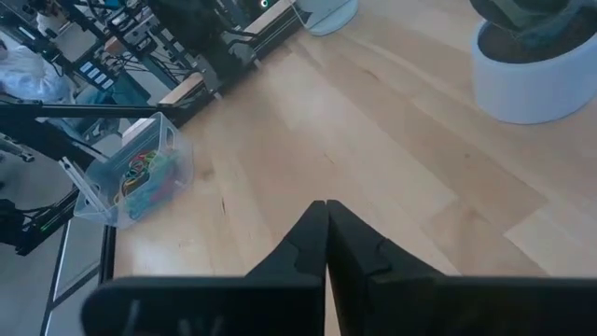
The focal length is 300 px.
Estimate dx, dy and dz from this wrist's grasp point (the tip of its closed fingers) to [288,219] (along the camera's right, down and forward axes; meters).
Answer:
(-0.020, 0.046, 0.265)

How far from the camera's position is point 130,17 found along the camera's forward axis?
39.0 cm

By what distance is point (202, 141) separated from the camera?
1.900ft

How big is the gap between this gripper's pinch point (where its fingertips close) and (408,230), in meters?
0.213

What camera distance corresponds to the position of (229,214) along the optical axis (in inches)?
17.02

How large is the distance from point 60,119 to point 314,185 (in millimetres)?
513

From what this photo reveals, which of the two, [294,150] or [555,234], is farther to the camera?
[294,150]

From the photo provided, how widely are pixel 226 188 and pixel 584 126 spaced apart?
42.1cm

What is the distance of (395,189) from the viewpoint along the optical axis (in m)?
0.324

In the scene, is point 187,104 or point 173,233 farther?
point 187,104

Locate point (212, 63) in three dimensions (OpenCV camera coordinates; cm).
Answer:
(-17.0, -20.7, 60.9)

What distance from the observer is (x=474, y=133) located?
31.3cm

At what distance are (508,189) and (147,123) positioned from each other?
575 mm

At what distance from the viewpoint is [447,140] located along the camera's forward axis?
12.78 inches

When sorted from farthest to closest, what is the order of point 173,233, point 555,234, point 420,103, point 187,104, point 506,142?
point 187,104
point 173,233
point 420,103
point 506,142
point 555,234

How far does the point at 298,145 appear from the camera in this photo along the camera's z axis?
1.441ft

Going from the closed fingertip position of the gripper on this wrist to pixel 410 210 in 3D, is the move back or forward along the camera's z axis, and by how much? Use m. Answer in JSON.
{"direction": "forward", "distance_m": 0.194}

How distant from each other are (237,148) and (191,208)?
12.1 centimetres

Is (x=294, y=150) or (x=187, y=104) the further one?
(x=187, y=104)

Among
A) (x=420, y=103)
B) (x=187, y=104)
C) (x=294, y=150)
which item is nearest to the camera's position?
(x=420, y=103)

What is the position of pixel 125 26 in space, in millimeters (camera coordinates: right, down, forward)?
(-220, -180, 387)

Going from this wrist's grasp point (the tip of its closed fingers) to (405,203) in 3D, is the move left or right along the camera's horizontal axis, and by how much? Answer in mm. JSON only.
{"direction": "right", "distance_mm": 100}

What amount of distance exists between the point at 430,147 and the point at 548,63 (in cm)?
12.3

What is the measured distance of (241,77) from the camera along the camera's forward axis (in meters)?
0.642

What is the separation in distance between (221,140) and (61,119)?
12.22 inches

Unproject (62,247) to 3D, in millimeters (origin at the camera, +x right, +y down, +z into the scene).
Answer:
(-1769, 613, 2276)

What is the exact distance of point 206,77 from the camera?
0.626 m
